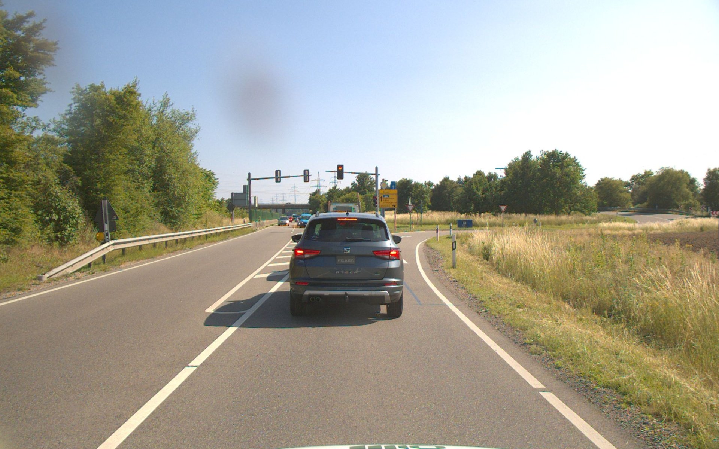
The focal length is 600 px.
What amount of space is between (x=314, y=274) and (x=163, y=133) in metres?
30.8

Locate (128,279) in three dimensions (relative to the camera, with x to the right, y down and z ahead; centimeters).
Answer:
(-581, 137, 1480)

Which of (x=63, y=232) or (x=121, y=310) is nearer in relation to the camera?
(x=121, y=310)

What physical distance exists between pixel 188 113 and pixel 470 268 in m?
27.2

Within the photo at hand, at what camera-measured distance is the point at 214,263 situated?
2014 centimetres

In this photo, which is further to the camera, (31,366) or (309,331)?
(309,331)

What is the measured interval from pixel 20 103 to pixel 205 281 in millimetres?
8731

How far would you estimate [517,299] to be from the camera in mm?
12027

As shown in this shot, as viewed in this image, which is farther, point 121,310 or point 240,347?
point 121,310

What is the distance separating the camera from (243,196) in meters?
63.1

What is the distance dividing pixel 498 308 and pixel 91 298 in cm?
759

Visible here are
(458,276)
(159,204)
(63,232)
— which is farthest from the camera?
(159,204)

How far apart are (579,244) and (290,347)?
13179 mm

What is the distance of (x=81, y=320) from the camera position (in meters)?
8.97

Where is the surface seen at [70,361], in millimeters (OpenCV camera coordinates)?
(-3185, 1446, 6530)

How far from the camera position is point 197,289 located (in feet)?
42.3

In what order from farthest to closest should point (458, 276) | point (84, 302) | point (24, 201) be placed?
point (24, 201) > point (458, 276) > point (84, 302)

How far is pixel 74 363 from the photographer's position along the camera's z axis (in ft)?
20.9

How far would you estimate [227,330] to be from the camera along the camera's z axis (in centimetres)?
829

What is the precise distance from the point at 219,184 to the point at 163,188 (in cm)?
2278

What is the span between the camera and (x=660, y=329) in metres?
8.89

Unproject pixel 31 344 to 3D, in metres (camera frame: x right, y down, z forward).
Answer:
(-4.06, 1.43, 7.35)

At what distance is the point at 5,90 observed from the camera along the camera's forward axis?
58.1 feet
